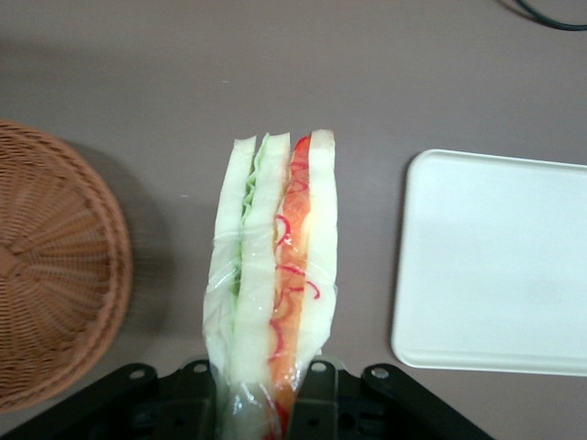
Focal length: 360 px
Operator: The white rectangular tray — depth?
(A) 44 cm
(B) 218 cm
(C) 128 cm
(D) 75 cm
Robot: (A) 44 cm
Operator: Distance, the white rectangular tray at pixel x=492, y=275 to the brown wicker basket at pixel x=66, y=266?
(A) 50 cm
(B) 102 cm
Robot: (A) 50 cm
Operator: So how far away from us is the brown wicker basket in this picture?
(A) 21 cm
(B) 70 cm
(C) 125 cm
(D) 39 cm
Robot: (D) 39 cm
